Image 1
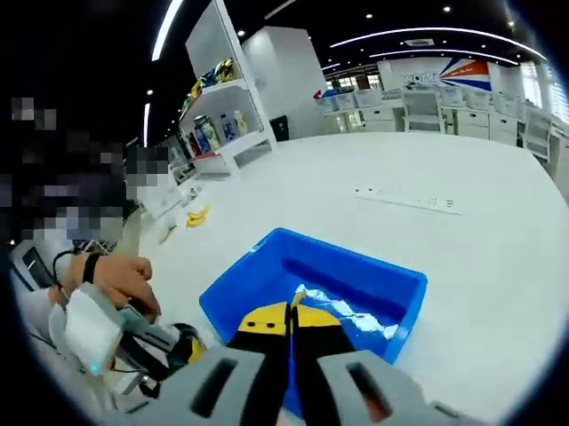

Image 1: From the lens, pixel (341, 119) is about 236 centimeters away.
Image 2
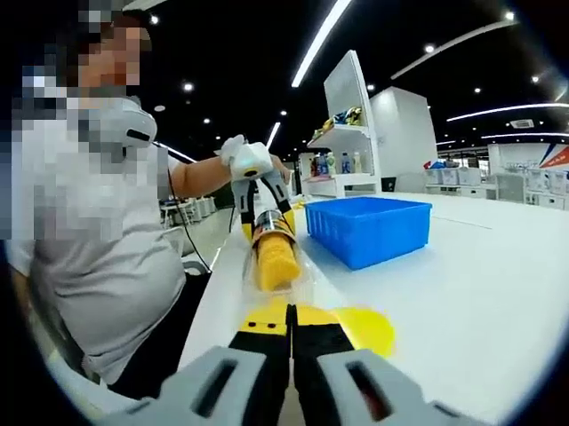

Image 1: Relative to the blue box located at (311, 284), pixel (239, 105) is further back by 78 centimeters.
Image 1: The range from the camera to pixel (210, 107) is 109 centimeters.
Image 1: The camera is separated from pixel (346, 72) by 465 centimeters.
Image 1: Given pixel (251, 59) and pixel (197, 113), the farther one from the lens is pixel (251, 59).
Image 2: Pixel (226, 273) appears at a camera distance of 27 centimeters.
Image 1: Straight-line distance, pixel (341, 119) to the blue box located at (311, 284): 263 centimeters.
